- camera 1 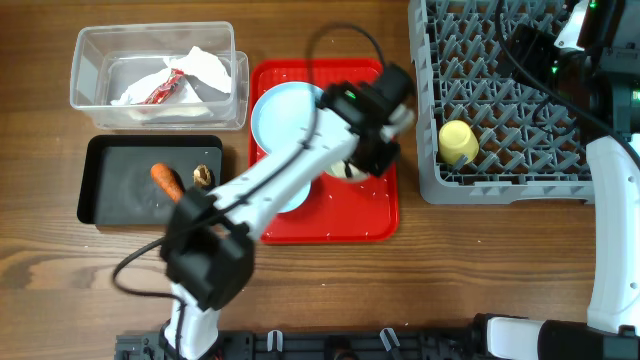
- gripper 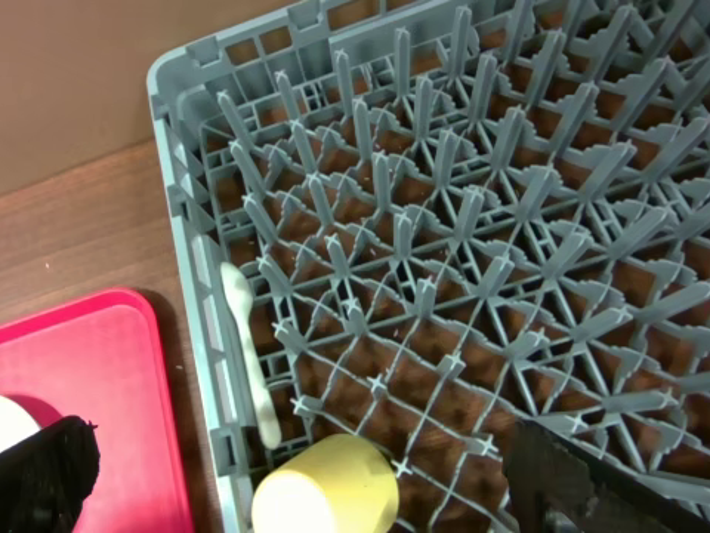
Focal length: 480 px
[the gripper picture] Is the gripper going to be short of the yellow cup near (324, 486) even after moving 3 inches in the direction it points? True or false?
True.
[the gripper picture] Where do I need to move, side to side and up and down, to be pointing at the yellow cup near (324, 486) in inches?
Right by 0.6 inches / down by 6.6 inches.
